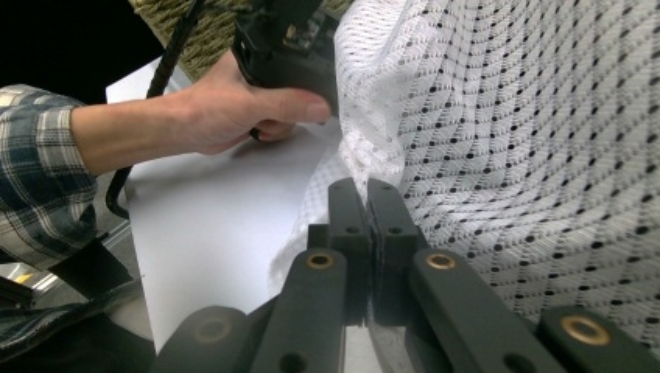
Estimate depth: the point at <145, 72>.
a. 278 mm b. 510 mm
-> b
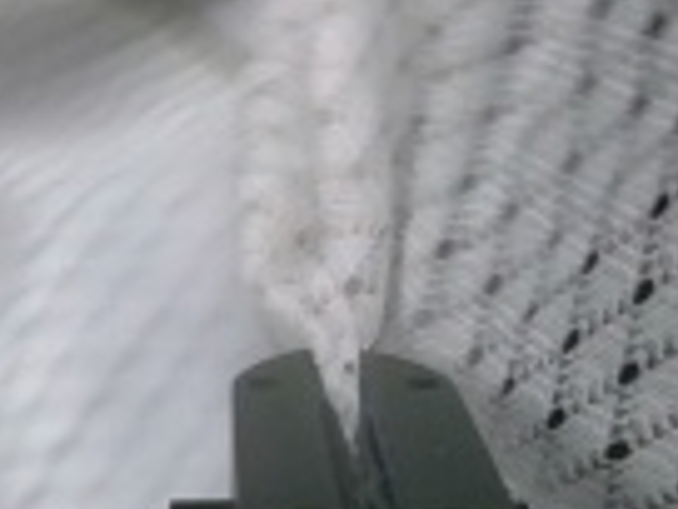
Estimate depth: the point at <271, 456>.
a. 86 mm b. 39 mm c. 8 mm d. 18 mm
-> a
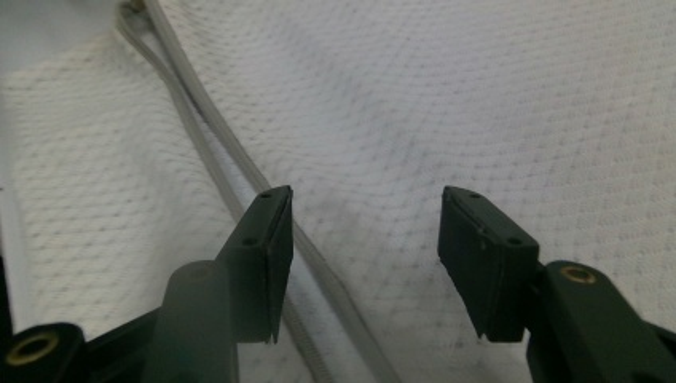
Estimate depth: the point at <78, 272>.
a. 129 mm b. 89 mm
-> a
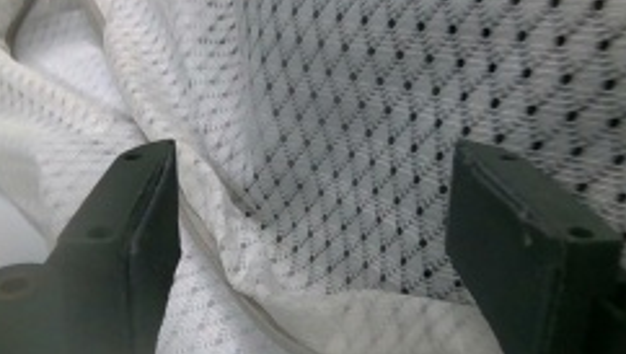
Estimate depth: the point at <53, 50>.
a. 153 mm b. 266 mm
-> b
